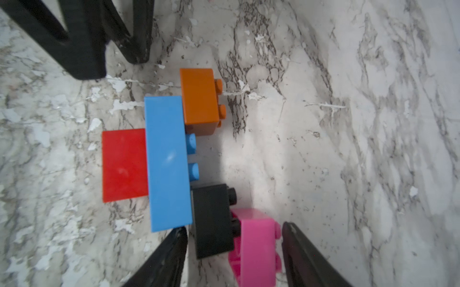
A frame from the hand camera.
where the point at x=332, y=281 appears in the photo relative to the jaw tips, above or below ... Below
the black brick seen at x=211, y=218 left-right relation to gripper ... Left
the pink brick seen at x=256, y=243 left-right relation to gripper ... Right
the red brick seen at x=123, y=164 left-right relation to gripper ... Left
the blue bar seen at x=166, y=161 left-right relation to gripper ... Left
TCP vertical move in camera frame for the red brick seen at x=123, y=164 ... Up
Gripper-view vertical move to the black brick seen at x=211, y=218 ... Up
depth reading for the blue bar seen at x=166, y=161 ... 8.0 cm
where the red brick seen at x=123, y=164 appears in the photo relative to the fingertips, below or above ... Above
